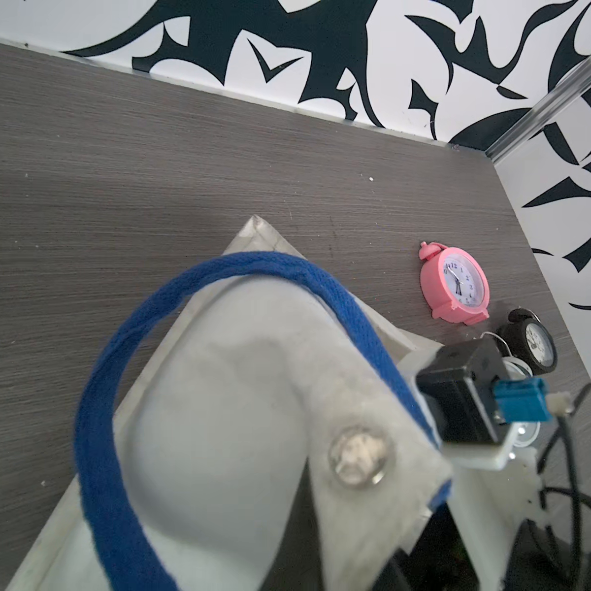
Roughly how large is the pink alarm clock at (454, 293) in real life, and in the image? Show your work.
Actual span ~ 11.0 cm
Opposite edges: (452, 247), (456, 322)
Span in the image = sqrt((456 - 452)**2 + (322 - 247)**2) = 75 px
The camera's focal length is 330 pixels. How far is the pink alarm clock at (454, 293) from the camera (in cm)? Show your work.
Distance = focal length * actual span / span in the image = 330 * 11.0 / 75 = 48.4 cm
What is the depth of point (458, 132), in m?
0.736
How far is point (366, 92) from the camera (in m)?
0.583
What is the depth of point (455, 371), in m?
0.132
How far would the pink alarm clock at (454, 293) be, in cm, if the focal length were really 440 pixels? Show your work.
Distance = focal length * actual span / span in the image = 440 * 11.0 / 75 = 64.5 cm
